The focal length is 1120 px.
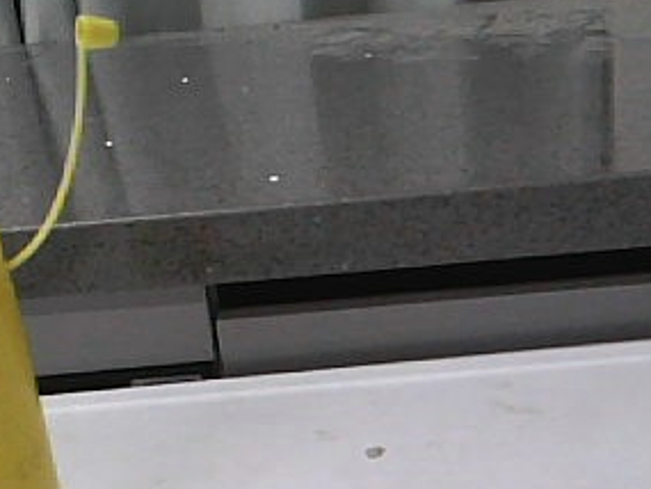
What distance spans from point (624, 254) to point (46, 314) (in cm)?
31.3

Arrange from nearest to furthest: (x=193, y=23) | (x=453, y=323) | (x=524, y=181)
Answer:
(x=524, y=181) < (x=453, y=323) < (x=193, y=23)

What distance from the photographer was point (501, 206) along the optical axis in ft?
1.85

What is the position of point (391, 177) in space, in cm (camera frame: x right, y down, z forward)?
(3.5, -3.6, 59.9)

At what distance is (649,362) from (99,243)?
0.29 metres

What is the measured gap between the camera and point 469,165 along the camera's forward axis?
608mm

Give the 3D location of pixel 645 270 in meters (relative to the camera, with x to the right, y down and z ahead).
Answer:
(0.173, 0.014, 0.604)

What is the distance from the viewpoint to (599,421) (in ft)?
1.72

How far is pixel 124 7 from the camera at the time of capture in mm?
1163

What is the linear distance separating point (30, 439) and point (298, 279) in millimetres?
264

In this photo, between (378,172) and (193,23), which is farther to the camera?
(193,23)

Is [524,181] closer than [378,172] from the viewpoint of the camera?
Yes

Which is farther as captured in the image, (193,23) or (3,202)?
(193,23)

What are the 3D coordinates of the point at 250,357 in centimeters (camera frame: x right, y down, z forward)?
(-4.1, 6.2, 61.5)

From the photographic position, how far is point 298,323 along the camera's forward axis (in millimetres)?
608

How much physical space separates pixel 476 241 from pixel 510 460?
0.400 feet

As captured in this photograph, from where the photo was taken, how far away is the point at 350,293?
2.012 feet

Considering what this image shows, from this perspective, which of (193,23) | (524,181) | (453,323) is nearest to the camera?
(524,181)

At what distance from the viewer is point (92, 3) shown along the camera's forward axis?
1.15 m

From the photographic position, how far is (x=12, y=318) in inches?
14.13

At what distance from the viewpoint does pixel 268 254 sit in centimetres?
57.7

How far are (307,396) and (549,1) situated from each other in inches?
25.46

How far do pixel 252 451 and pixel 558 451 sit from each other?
14.4cm
